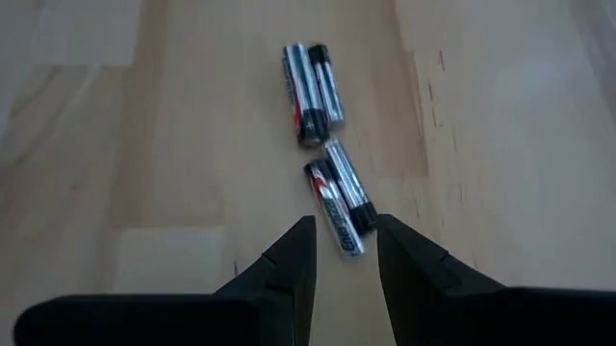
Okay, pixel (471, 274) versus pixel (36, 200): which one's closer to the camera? Pixel (471, 274)
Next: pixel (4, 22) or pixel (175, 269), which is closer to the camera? Pixel (175, 269)
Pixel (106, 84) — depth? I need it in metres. Approx. 0.143 metres
